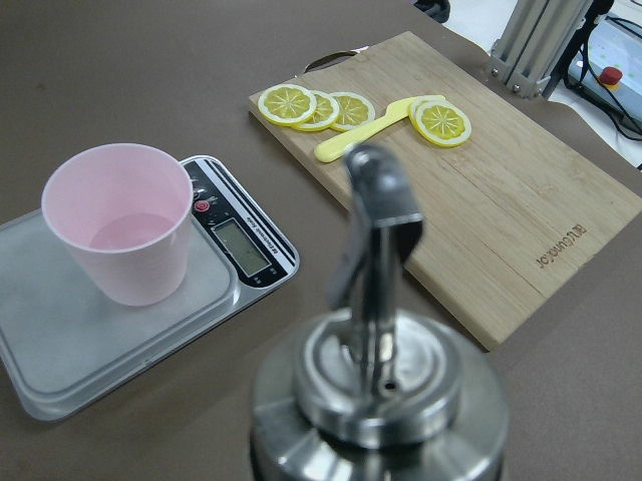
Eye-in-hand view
Distance, pixel (441, 68) to pixel (573, 405)? Give it in m. Leave out the unit. Answer: 0.373
How far from the camera would you say pixel (298, 190) is? Give it in m. Leave out the unit. Answer: 0.426
What's the difference between how far pixel (573, 405) is and how far pixel (453, 467) is from the camera? Give it in m. Leave out the unit. Answer: 0.208
Is it pixel (294, 148) or pixel (441, 68) that's closer to the camera? Answer: pixel (294, 148)
Tell me the distance from the viewpoint to pixel (106, 323). Give it in m. Leave out the unit. Answer: 0.296
